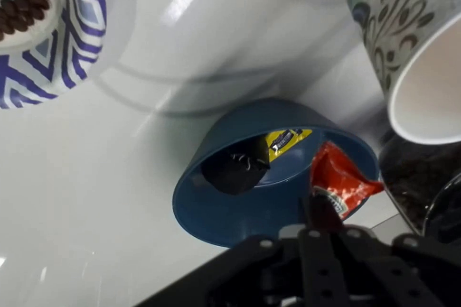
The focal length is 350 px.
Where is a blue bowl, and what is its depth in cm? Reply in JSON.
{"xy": [221, 217], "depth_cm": 34.2}
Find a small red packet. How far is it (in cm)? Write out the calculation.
Position in the image: (339, 181)
Endpoints: (312, 160), (361, 201)
Size in pixels = √((361 − 312)² + (201 − 160)²) = 64 px
True size ≈ 3.1 cm
Depth = focal length × true size ÷ size in pixels = 350 × 3.1 ÷ 64 = 17.0 cm
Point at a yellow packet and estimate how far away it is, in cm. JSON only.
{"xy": [282, 139], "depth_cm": 30.0}
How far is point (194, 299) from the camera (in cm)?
9.3
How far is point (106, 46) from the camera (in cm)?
23.6
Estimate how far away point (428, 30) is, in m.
0.142
